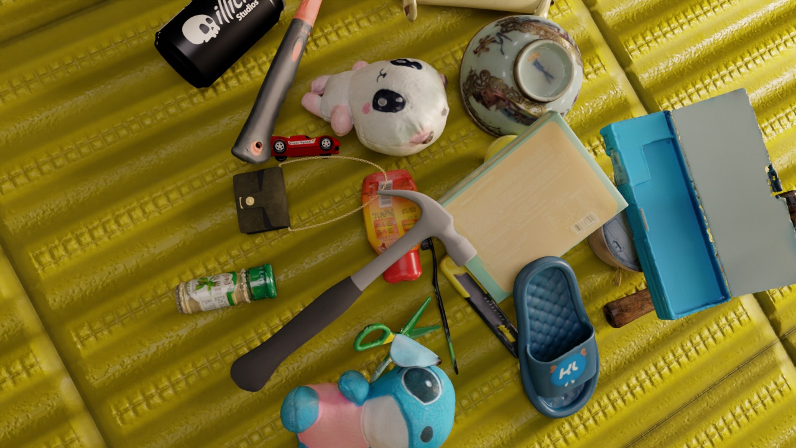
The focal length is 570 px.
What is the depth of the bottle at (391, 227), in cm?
69.2
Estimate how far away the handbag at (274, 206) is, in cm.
67.2
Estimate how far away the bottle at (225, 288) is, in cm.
65.7
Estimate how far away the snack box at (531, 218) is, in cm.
67.8
